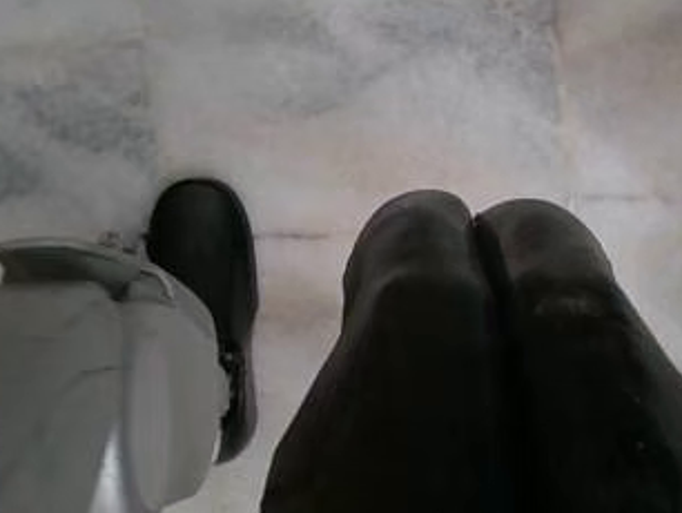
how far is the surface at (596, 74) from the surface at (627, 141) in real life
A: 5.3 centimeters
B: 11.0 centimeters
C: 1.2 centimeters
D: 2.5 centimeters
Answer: A
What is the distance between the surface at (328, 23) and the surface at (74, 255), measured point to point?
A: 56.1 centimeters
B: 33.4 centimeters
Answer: B
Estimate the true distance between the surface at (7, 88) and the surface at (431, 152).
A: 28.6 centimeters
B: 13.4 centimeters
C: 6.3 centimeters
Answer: A
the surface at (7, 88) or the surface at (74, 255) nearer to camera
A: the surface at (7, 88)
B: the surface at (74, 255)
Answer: B
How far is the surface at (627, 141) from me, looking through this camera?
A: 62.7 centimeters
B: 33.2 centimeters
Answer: A
